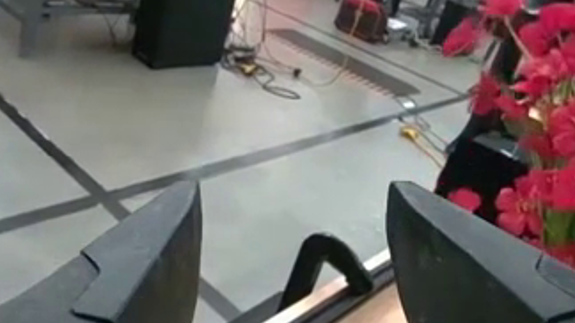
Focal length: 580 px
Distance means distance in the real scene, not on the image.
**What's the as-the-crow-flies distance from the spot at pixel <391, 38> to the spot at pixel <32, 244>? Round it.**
around 15 ft

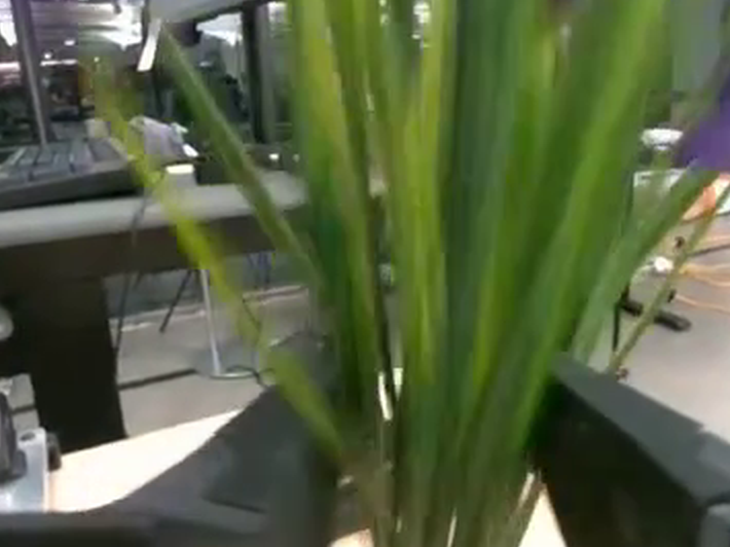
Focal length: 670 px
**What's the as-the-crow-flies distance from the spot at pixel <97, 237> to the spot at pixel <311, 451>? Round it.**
around 2 ft

